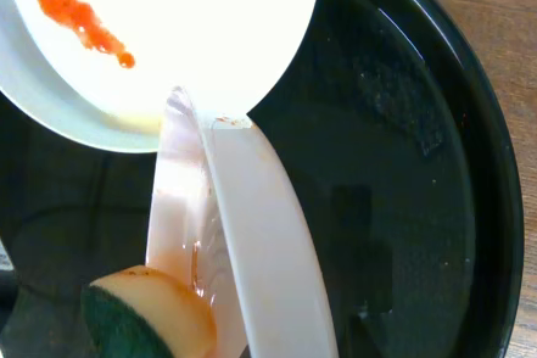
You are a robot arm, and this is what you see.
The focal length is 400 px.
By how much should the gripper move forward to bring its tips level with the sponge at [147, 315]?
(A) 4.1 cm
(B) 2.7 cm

A

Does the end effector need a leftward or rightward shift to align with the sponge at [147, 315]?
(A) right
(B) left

B

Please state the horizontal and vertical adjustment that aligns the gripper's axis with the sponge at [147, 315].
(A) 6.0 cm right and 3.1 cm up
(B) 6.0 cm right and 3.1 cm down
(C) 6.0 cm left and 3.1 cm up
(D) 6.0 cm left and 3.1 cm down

D

